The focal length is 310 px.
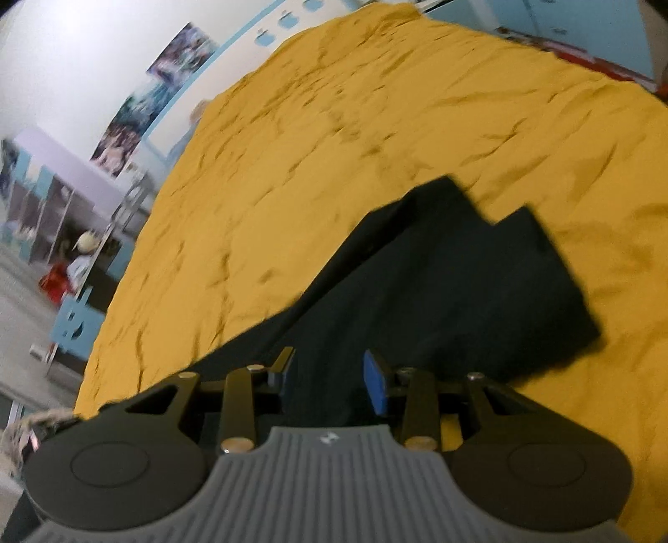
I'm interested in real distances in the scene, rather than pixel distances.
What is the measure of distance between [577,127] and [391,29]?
3.276ft

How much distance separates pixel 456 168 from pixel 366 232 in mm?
122

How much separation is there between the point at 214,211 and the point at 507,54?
2.639ft

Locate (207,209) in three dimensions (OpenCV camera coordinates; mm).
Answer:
(-385, -218, 888)

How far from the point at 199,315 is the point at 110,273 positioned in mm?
2153

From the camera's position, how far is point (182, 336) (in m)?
0.527

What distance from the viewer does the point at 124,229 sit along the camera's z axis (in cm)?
179.7

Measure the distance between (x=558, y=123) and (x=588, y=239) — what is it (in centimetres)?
15.0

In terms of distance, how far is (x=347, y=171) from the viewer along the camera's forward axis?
16.70 inches

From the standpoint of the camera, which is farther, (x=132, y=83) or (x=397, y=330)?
(x=132, y=83)

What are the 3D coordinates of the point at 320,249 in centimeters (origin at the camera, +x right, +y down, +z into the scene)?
(-1.6, -3.8, 37.6)

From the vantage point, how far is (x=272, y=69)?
119.0 centimetres

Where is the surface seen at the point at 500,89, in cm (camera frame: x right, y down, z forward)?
(21.5, -24.6, 30.5)

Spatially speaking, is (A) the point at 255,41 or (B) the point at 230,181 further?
(A) the point at 255,41

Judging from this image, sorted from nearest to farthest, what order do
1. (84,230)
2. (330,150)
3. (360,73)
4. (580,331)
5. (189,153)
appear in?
(580,331)
(330,150)
(360,73)
(189,153)
(84,230)

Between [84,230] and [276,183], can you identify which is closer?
[276,183]

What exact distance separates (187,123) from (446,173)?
199.7 cm

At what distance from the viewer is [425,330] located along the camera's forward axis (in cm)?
21.3

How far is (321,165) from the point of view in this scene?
500mm

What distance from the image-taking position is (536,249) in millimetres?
183

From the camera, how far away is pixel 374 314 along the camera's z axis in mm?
253

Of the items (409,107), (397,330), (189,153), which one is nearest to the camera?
(397,330)

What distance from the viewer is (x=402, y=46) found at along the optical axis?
67.5 centimetres
